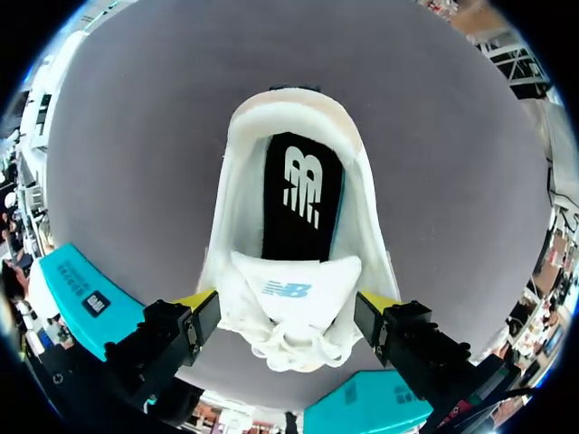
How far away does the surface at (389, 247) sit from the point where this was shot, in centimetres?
About 19.1 cm.
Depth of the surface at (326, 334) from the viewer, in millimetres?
About 136 mm.
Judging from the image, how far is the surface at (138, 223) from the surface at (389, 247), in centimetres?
About 32.1 cm.
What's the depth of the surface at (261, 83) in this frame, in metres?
About 0.151 m.
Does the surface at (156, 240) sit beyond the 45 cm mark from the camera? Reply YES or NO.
NO.
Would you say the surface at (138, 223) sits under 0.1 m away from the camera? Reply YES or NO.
NO.
